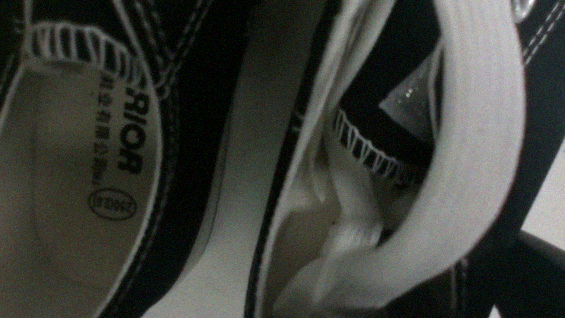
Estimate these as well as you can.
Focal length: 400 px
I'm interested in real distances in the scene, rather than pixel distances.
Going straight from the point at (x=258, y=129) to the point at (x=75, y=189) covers 0.077 m.
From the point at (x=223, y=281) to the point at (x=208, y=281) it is 0.006 m.
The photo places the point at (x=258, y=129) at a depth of 0.154 m.
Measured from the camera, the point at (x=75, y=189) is 0.159 m away.
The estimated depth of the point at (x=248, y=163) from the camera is 0.156 m.
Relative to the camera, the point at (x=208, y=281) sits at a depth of 0.161 m.
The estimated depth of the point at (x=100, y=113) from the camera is 0.150 m.
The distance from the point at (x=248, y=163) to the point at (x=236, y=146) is 0.008 m.
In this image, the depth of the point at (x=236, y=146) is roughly 0.155 m.
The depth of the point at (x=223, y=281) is 0.160 m.
